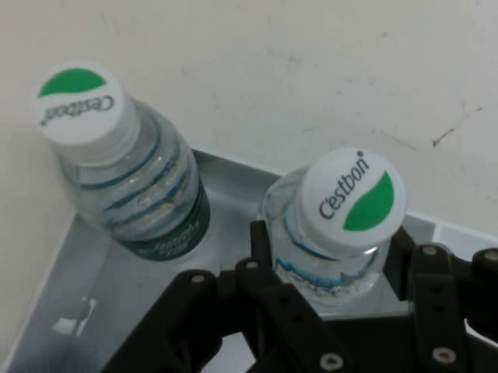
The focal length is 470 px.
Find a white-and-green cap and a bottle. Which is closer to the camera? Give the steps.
White-and-green cap: at (85, 113), depth: about 15.3 cm
Bottle: at (132, 182), depth: about 18.9 cm
Compare the depths: 15.3 < 18.9
Answer: white-and-green cap
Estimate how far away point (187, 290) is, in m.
0.131
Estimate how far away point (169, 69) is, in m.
0.373
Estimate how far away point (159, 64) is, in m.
0.374
